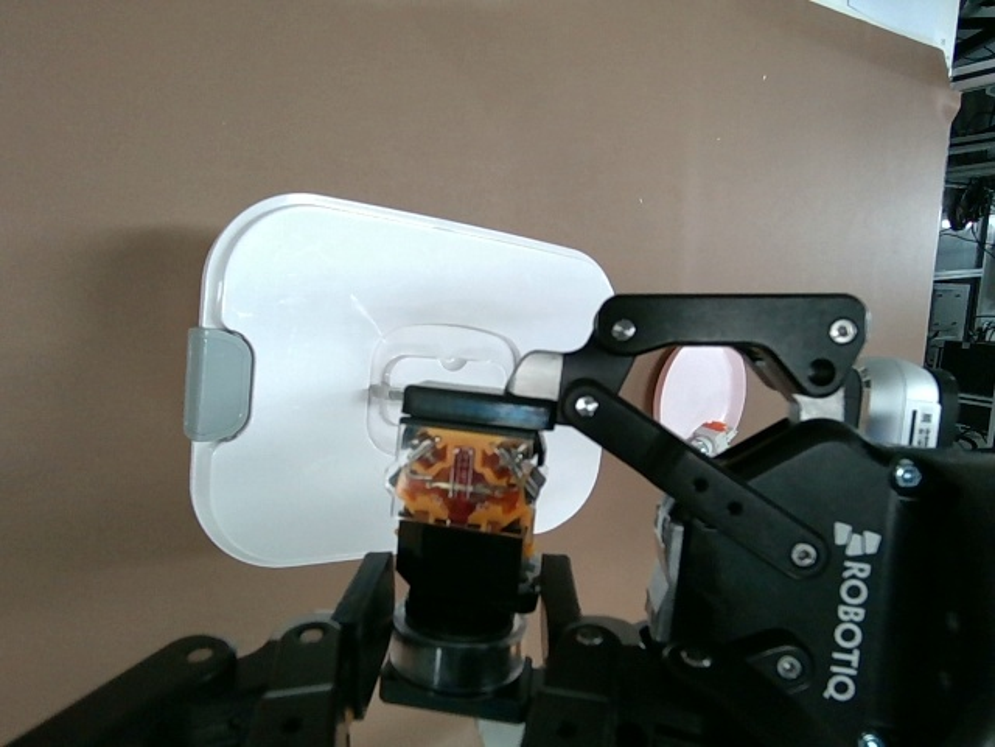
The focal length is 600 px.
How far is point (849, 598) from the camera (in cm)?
12.2
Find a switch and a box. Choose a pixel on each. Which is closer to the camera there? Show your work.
Switch: at (464, 483), depth ≈ 13.1 cm
Box: at (311, 389), depth ≈ 37.6 cm
Compare the depths: 13.1 < 37.6
Closer to the camera: switch
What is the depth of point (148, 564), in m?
0.476
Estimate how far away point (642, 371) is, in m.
0.743
